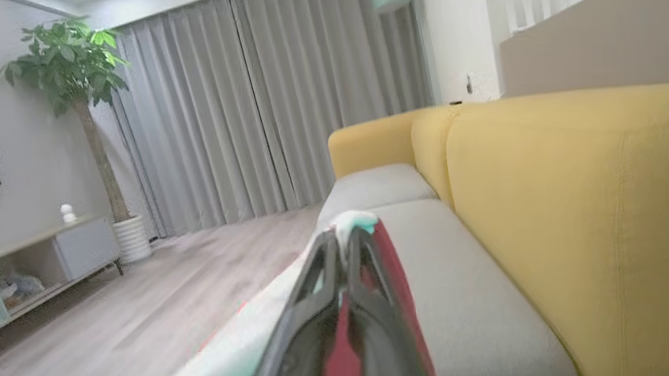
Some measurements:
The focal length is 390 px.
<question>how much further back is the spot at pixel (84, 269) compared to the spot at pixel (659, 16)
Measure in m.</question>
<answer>roughly 1.87 meters</answer>
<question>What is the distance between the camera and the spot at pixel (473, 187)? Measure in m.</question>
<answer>roughly 1.17 meters</answer>
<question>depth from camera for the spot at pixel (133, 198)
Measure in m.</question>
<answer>roughly 3.80 meters</answer>
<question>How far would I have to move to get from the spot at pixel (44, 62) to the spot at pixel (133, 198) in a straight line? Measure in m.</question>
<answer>roughly 1.36 meters</answer>
